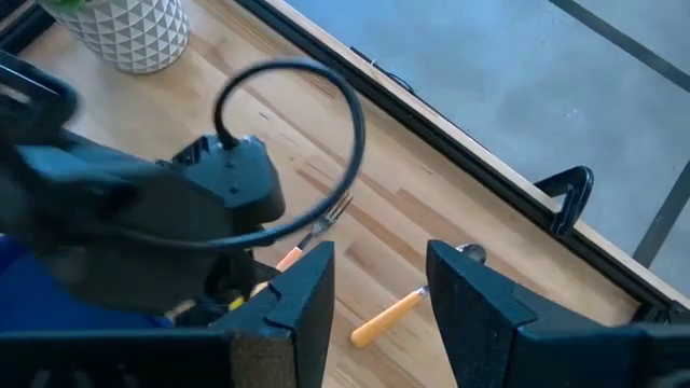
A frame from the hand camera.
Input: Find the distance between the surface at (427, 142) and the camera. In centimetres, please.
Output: 47.0 centimetres
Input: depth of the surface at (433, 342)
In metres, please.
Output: 0.418 metres
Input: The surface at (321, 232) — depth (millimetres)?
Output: 441 millimetres
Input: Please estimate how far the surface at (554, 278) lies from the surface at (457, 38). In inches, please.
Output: 52.1 inches
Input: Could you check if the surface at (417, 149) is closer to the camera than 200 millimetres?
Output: no
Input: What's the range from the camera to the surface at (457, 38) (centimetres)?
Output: 149.0 centimetres
